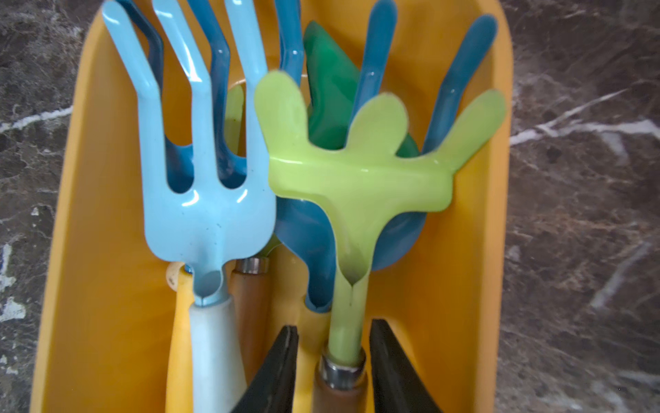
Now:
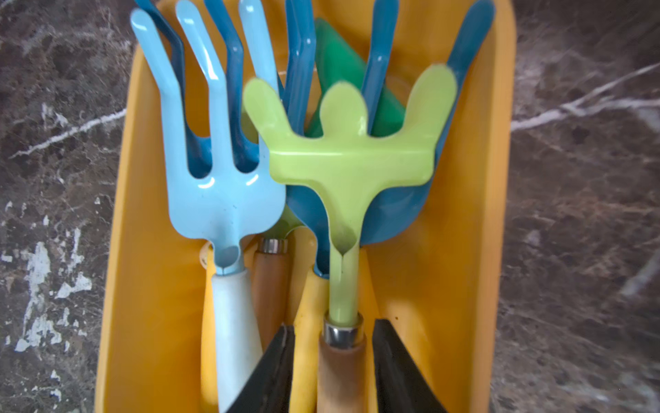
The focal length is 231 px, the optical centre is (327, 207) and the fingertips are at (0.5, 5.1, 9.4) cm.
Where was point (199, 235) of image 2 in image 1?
[177, 258]
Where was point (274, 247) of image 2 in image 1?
[254, 266]
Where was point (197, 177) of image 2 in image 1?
[177, 192]
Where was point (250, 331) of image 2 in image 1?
[233, 369]
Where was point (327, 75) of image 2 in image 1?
[319, 83]
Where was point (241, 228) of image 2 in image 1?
[225, 251]
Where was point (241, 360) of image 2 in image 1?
[221, 404]
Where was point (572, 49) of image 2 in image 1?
[545, 73]
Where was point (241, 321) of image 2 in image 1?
[222, 359]
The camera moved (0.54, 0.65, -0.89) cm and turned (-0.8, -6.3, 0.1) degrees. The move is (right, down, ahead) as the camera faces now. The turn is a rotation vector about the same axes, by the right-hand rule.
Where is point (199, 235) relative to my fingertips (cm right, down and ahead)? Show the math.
Same point in image 1: (177, 258)
Lens distortion: small
Corrected for the turn = (177, 258) rotated by (0.8, 6.3, -0.1) degrees = (211, 252)
Disparity in y = 252 - 235 = 17 px
Pixels from centre = 252 - 207 = 45 px
Depth = (focal length × move down - pixels from centre × move ahead) / disparity = (231 × 0.65 - 45 × (-0.89)) / 17 = (150.15 - (-40.05)) / 17 = 190.2 / 17 = 11.2 cm
Right of the camera = (x - centre x) × depth / focal length = (199 - 327) × 11.2 / 231 = -6.2 cm
Down from the camera = (y - centre y) × depth / focal length = (235 - 207) × 11.2 / 231 = 1.4 cm
Offset = (right, down, depth) - fingertips = (-6.2, 1.4, 11.2) - (0.5, 5.1, 9.4) = (-6.7, -3.7, 1.8) cm
Between the fingers? no
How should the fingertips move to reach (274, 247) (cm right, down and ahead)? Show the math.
Same point in image 1: (254, 266)
Lens distortion: small
Corrected for the turn = (254, 266) rotated by (0.8, 6.3, -0.1) degrees = (281, 261)
Disparity in y = 261 - 247 = 14 px
Pixels from centre = 261 - 207 = 54 px
Depth = (focal length × move down - pixels from centre × move ahead) / disparity = (231 × 0.65 - 54 × (-0.89)) / 14 = (150.15 - (-48.06)) / 14 = 198.21 / 14 = 14.2 cm
Right of the camera = (x - centre x) × depth / focal length = (274 - 327) × 14.2 / 231 = -3.3 cm
Down from the camera = (y - centre y) × depth / focal length = (247 - 207) × 14.2 / 231 = 2.5 cm
Offset = (right, down, depth) - fingertips = (-3.3, 2.5, 14.2) - (0.5, 5.1, 9.4) = (-3.8, -2.6, 4.8) cm
Between the fingers? no
